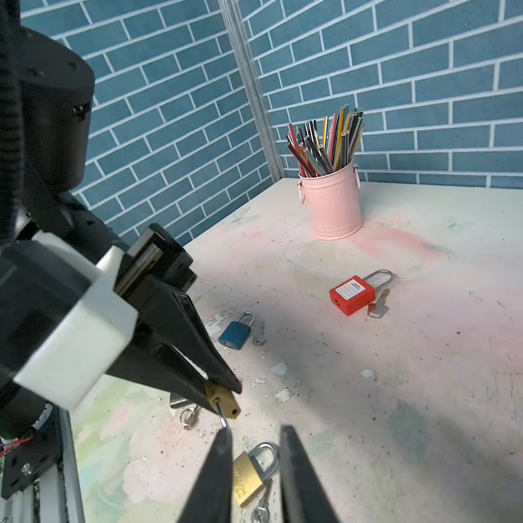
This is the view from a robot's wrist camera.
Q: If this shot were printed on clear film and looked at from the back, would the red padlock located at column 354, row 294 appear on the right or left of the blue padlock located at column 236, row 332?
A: Left.
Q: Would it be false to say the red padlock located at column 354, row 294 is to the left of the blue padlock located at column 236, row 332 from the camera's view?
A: Yes.
